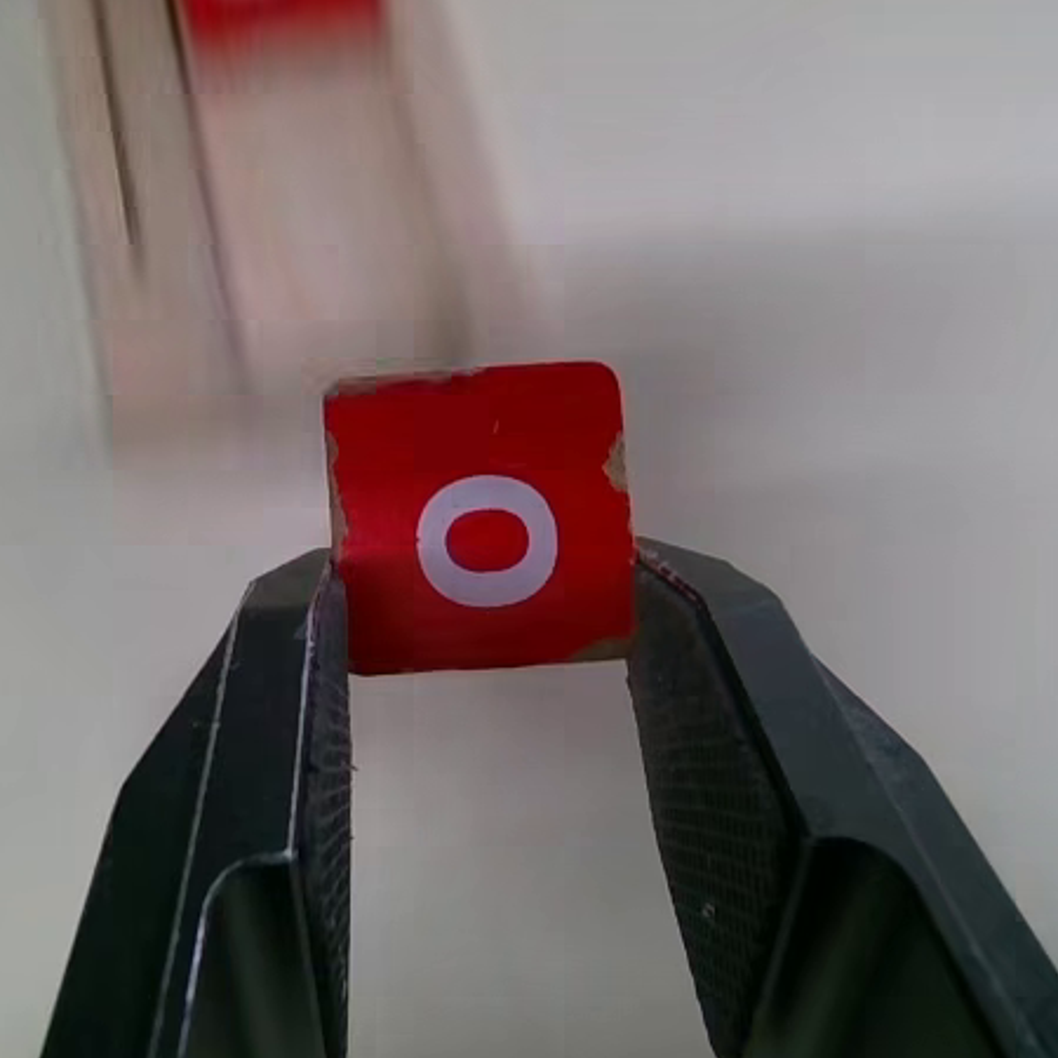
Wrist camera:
the block aperture needed (cm) = 3
depth reading for the block (cm) = 9
